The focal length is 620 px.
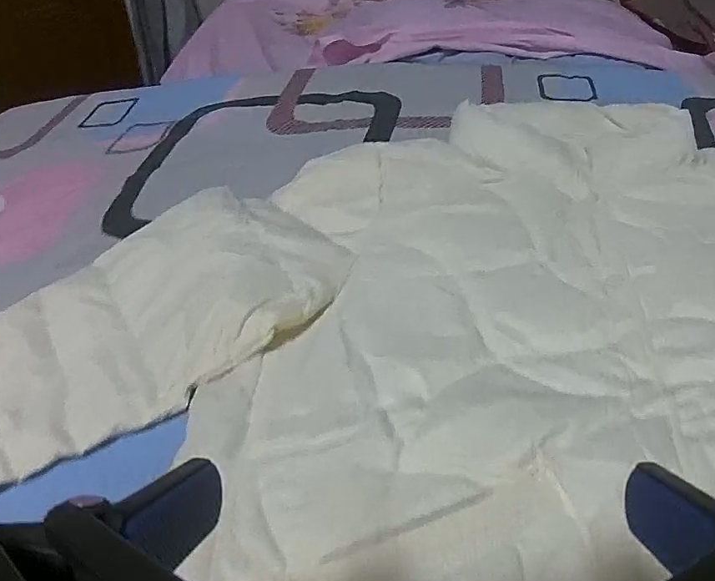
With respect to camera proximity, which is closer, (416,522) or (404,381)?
(416,522)

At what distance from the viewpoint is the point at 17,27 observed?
195.7cm

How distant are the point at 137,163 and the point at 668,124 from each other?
52.6 centimetres

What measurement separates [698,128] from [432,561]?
20.90 inches

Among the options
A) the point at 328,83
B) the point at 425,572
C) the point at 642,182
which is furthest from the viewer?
the point at 328,83

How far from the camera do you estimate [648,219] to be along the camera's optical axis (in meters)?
0.44

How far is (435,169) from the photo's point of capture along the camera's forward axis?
0.50m

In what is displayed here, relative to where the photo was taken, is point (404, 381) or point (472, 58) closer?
point (404, 381)

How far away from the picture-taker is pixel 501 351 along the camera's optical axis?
37.4cm

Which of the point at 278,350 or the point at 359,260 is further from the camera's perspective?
the point at 359,260

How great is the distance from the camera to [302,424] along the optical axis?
33.7 centimetres

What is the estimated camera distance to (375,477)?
1.000ft

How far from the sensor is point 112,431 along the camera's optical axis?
14.40 inches

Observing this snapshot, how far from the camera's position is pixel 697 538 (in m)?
0.10

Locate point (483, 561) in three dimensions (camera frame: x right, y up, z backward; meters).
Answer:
(0.056, -0.124, -0.261)

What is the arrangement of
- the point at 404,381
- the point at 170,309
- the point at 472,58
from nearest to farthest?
1. the point at 404,381
2. the point at 170,309
3. the point at 472,58

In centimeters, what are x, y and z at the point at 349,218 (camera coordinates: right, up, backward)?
(-0.7, 5.5, -47.7)

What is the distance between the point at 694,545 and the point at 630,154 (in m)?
0.45

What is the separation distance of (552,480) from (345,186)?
29.5cm

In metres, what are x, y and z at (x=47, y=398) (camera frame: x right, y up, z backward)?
(-0.213, -0.070, -0.383)

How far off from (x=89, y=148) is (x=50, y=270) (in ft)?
0.73

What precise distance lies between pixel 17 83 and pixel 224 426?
236.7cm

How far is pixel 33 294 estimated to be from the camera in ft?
1.49
